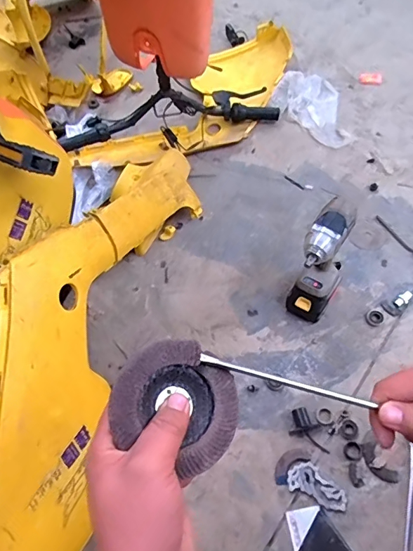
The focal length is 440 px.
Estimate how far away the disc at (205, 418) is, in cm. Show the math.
Opposite edges: (182, 339), (182, 485)
Physical size ~ 10.5 cm
Size in pixels = 485 - 339 = 146 px
Depth = focal length * physical size / size in pixels = 440 * 10.5 / 146 = 31.6 cm
